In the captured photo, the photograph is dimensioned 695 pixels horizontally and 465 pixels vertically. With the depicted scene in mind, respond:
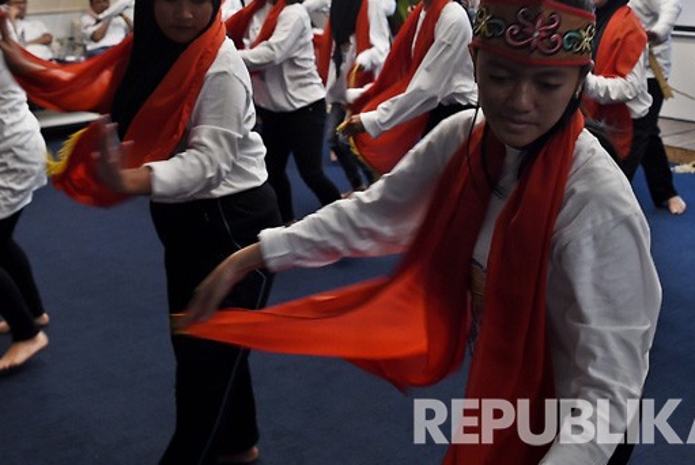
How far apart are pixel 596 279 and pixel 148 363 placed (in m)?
2.53

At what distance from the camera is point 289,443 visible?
3.00 meters

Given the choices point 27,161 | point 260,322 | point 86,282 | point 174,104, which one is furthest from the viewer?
point 86,282

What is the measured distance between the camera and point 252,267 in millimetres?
1679

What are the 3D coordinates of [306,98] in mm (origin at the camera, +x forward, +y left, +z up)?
(4704, 196, 642)

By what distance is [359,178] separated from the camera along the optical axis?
567 centimetres

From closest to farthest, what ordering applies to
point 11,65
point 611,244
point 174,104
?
point 611,244 → point 174,104 → point 11,65

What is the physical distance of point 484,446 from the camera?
147cm

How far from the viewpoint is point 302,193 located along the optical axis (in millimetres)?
6063

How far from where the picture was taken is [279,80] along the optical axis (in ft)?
15.2

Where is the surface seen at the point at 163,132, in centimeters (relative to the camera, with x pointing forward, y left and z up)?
(227, 43, 23)

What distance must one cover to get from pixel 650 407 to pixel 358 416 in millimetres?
953

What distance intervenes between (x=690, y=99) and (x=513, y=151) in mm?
6191

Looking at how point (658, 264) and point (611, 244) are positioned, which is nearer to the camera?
point (611, 244)

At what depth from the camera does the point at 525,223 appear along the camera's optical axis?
1.39m

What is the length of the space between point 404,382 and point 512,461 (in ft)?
0.79

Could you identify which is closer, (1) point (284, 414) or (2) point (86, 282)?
(1) point (284, 414)

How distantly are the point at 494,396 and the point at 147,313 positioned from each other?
289cm

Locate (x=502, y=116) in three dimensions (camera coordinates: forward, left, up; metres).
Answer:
(1.41, -0.22, 0.17)

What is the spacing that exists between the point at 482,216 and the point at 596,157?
8.6 inches

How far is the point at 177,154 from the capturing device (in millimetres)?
2266

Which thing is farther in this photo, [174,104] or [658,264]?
[658,264]

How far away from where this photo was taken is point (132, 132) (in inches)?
91.2
